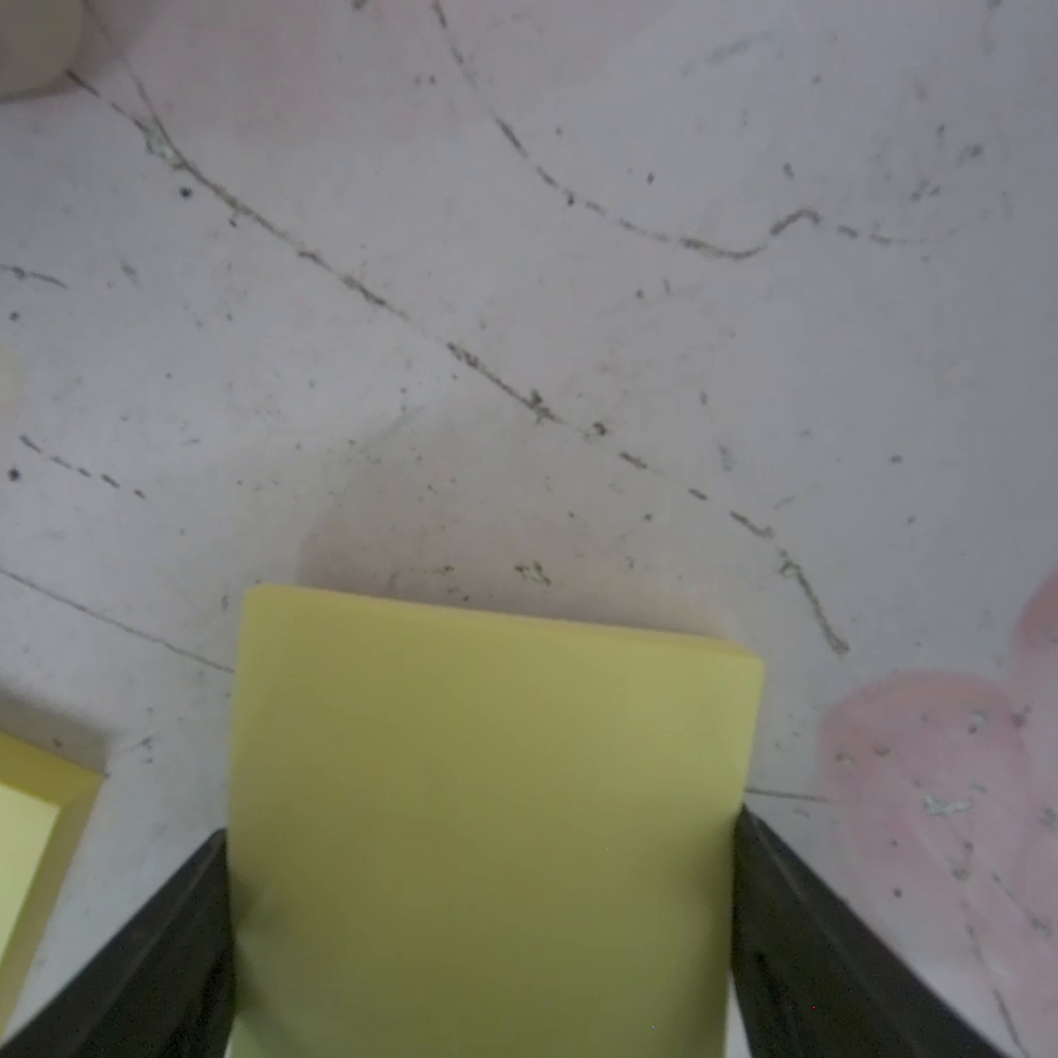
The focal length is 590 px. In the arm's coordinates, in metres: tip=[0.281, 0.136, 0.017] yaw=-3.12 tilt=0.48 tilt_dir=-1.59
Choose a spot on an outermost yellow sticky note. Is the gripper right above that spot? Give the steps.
Outermost yellow sticky note: pixel (489, 773)
Where the gripper would land: (481, 856)
Gap right in the image: about 0.001 m
Gap up in the image: about 0.017 m
Image right, in the arm's axes = (cos(yaw), sin(yaw)) = (cos(-3.12), sin(-3.12)) = (-1.000, -0.022)
Image up, in the arm's axes = (-sin(yaw), cos(yaw)) = (0.022, -1.000)
Move = gap right * image right + gap up * image up = 0.001 * (-1.000, -0.022) + 0.017 * (0.022, -1.000) = (-0.001, -0.017) m
New position = tip + move = (0.281, 0.136) + (-0.001, -0.017) = (0.280, 0.119) m
Distance to move = sqrt((-0.001)^2 + (-0.017)^2) = 0.017 m
Lined up (within 0.02 m)? 0.017 < 0.02, so yes
